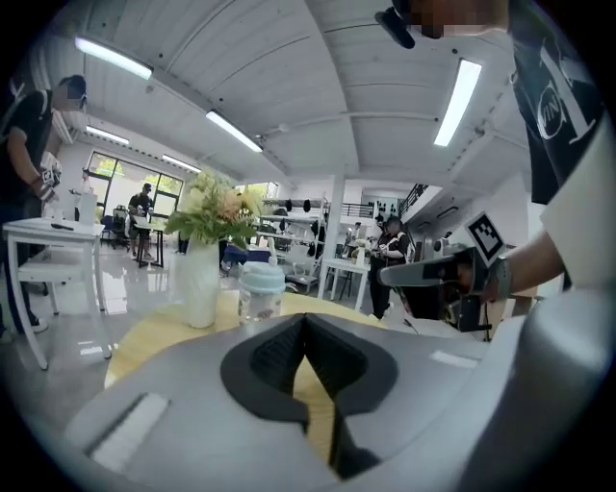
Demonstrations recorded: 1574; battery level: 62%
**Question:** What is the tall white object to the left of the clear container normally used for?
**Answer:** Holding flowers

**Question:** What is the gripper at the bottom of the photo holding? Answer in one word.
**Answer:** Nothing

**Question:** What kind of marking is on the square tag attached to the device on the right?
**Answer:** It has a blocky black and white pattern.

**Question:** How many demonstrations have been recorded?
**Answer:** 1574 demonstrations

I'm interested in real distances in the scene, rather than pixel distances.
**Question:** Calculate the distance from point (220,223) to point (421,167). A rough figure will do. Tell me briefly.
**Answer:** roughly 3.9 meters

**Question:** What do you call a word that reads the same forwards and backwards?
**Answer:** A palindrome

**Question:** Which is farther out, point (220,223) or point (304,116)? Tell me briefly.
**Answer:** Farther: point (304,116)

